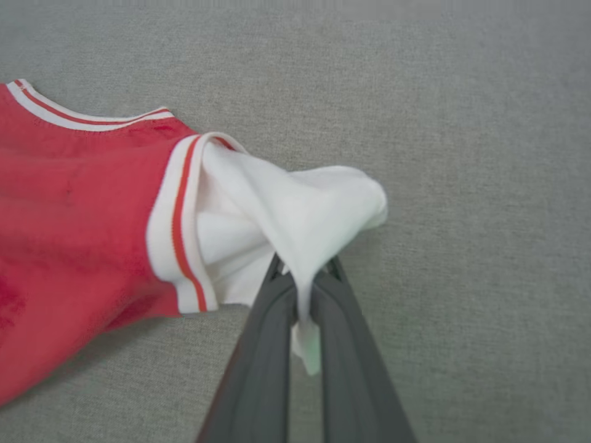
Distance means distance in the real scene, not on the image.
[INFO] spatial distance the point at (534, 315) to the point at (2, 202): 0.305 m.
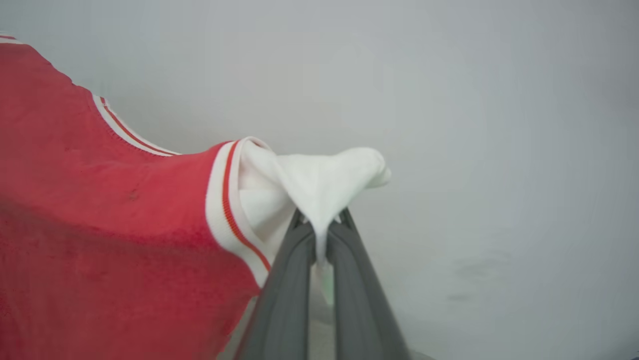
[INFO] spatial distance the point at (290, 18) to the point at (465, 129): 0.305 m.
